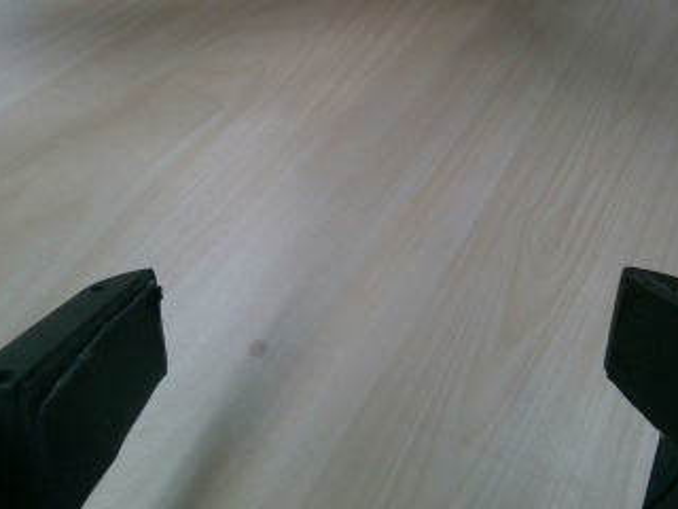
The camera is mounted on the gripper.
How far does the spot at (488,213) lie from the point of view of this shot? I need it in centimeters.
The spot at (488,213) sits about 21.0 cm away.
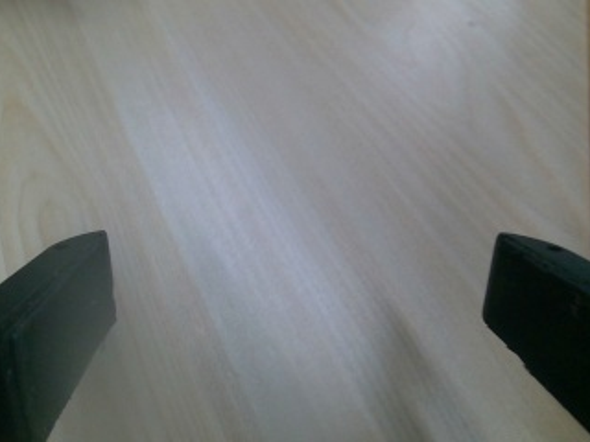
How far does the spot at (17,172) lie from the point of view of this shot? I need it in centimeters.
The spot at (17,172) sits about 13.4 cm away.
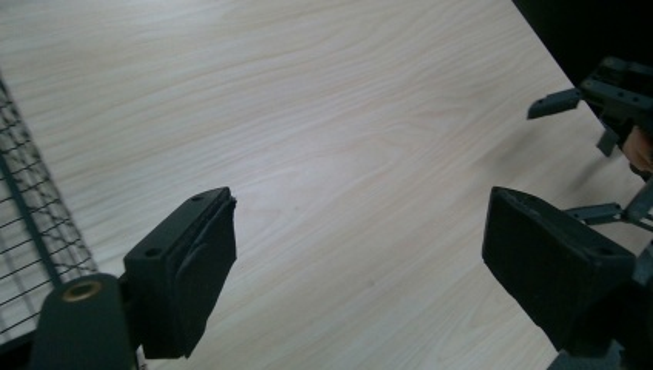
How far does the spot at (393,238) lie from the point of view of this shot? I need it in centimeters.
The spot at (393,238) sits about 28.6 cm away.
